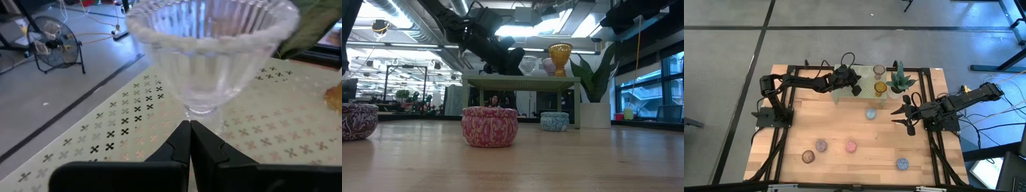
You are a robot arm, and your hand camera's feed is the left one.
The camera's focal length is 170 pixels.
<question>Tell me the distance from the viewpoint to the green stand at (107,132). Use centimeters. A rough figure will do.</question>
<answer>14</answer>
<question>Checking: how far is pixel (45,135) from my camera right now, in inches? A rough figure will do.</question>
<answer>51</answer>
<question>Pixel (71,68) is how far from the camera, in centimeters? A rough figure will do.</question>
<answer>198</answer>
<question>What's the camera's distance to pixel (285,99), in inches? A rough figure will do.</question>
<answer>6</answer>
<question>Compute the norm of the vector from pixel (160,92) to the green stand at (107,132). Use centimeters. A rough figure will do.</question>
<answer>6</answer>
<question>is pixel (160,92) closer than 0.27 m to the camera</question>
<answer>yes</answer>
